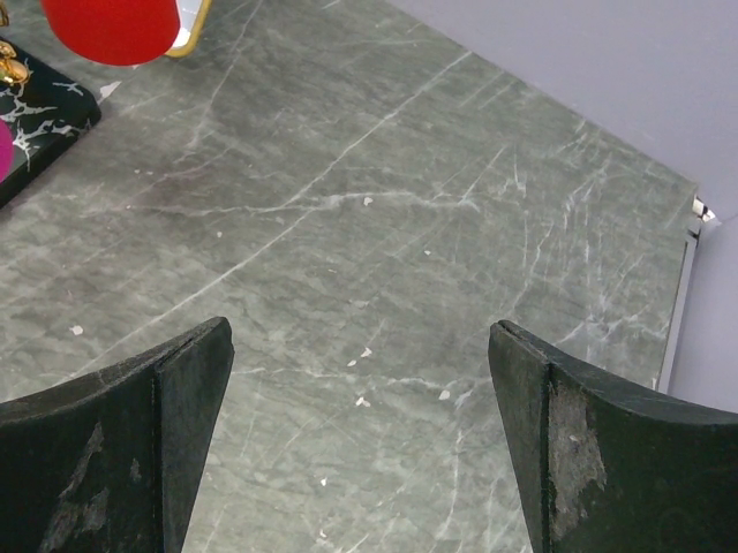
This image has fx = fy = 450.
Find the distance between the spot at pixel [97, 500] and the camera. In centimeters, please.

Close to 7.5 cm.

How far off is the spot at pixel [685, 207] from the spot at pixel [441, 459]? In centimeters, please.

Roughly 42.5 cm.

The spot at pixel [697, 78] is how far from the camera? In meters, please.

About 0.451 m.

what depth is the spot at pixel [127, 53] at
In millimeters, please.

About 296 mm from the camera.

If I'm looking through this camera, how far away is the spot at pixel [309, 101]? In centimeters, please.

46.4 cm.

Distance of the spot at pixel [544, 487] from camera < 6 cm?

nope

